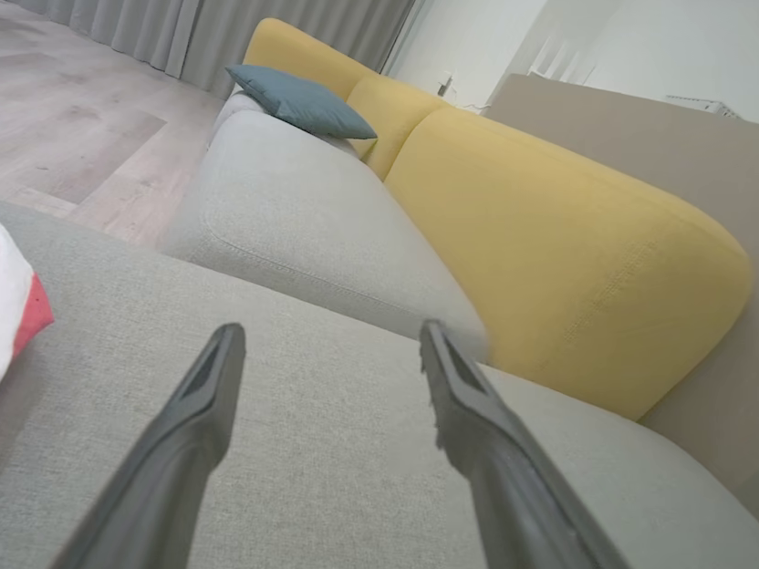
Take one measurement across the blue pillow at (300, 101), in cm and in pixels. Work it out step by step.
Actual size ~ 66.4 cm
Opposite edges: (226, 68), (376, 136)
Apparent size = sqrt((376 - 226)**2 + (136 - 68)**2) = 165 px
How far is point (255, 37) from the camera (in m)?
2.608
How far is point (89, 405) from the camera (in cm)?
25.4
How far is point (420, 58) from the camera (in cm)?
274.3
